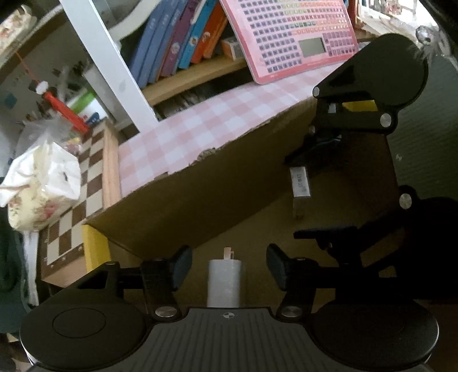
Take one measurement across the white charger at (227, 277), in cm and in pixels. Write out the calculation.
Real size ≈ 3.0 cm
Edges: (207, 277), (244, 277)
Apparent size = 244 - 207 = 37 px
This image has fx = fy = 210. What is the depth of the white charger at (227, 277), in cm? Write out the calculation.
Depth = focal length × real size / apparent size = 210 × 3.0 / 37 = 17.0 cm
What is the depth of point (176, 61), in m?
0.365
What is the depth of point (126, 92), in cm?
29.9
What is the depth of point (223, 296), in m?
0.153
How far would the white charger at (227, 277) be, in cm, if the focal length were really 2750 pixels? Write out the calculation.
Depth = focal length × real size / apparent size = 2750 × 3.0 / 37 = 223.0 cm
